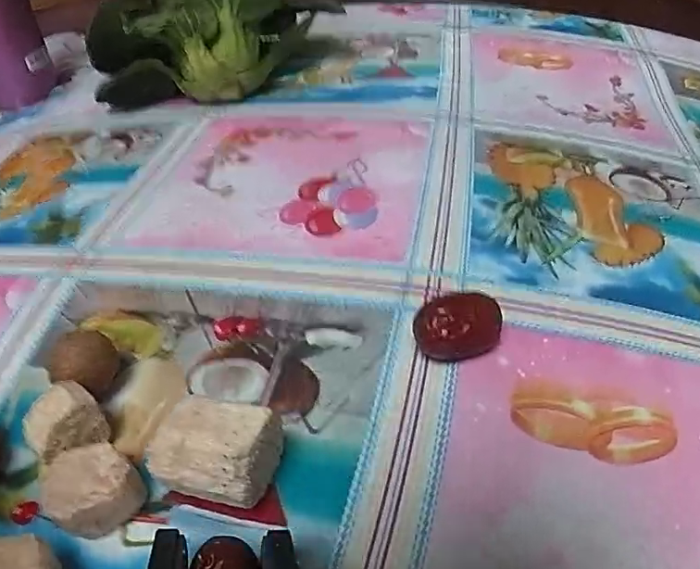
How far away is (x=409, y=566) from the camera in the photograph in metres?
0.123

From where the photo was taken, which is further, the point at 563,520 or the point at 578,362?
the point at 578,362

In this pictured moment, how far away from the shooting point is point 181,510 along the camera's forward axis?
13.5cm

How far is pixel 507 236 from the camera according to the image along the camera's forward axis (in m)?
0.219

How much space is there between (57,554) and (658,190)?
29.2 centimetres

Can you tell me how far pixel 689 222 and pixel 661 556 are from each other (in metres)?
0.167

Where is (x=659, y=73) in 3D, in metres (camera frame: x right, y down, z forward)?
(0.231, -0.161, 0.354)

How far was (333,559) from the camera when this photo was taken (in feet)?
0.411

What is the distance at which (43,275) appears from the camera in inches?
8.56

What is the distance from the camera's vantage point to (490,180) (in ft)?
0.828

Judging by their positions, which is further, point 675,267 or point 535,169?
point 535,169

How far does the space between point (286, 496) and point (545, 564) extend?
69 millimetres

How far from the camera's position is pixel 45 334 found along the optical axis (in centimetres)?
18.9

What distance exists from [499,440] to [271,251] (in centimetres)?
11.2

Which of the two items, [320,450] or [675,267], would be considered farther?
[675,267]

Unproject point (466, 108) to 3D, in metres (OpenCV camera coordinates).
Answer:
(0.069, -0.101, 0.314)

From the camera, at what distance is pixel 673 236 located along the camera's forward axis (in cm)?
22.4
